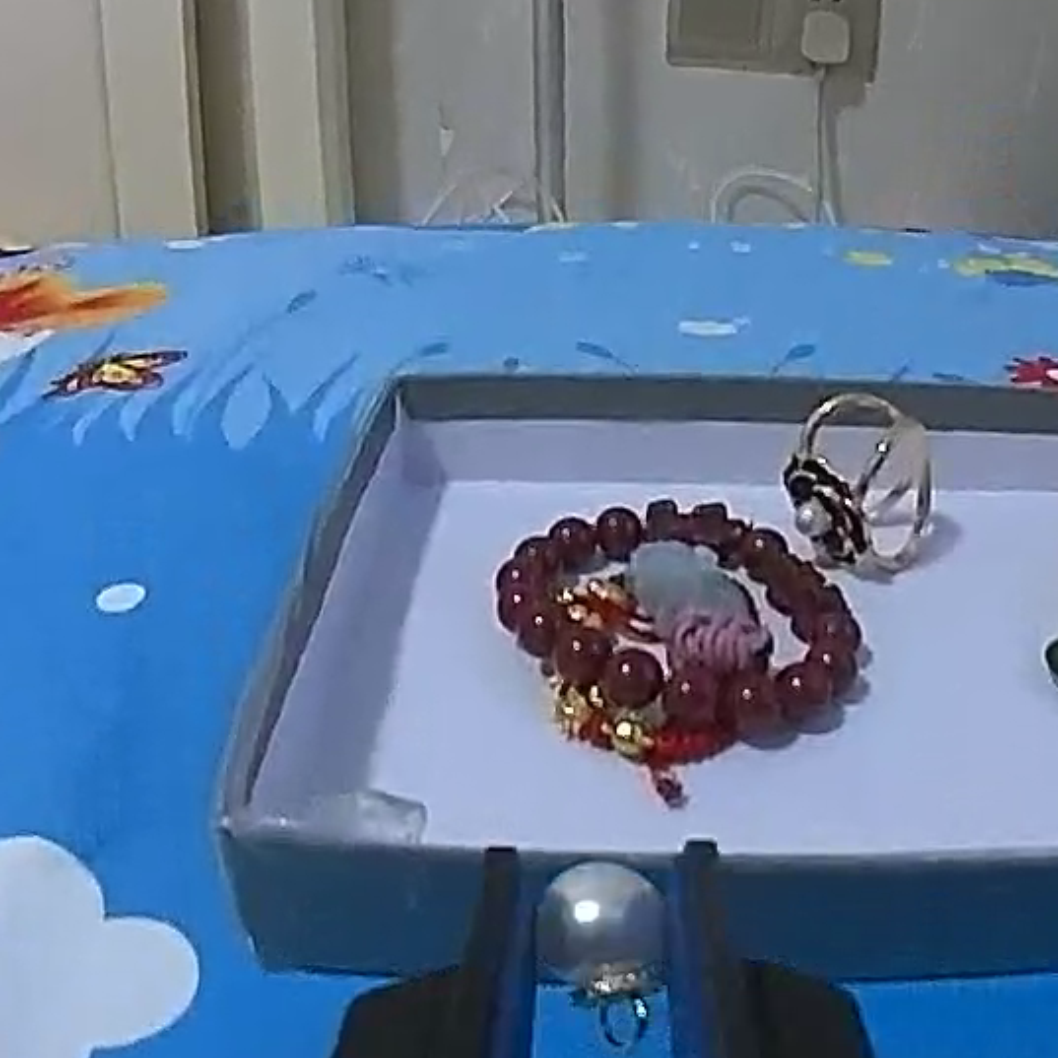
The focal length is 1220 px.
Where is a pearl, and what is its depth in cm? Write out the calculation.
Pixel: (601, 915)
Edge pixels: (601, 861), (601, 997)
Apparent size = 997 - 861 = 136 px
Real size ≈ 1.3 cm
Distance from the camera = focal length × real size / apparent size = 1220 × 1.3 / 136 = 11.7 cm
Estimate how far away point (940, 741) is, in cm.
24.0
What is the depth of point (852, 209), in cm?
100.9
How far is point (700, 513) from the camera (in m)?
0.290
